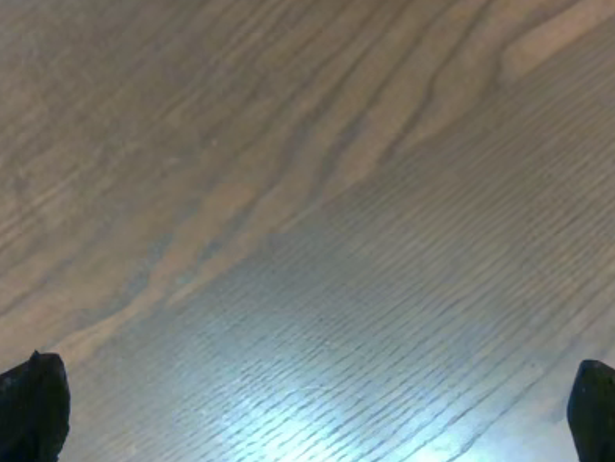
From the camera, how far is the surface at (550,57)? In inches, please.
10.6
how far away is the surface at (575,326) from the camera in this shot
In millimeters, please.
286
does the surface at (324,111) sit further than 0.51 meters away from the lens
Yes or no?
No
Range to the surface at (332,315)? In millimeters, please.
286
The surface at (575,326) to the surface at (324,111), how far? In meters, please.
0.186
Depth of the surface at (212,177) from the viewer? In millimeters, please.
277
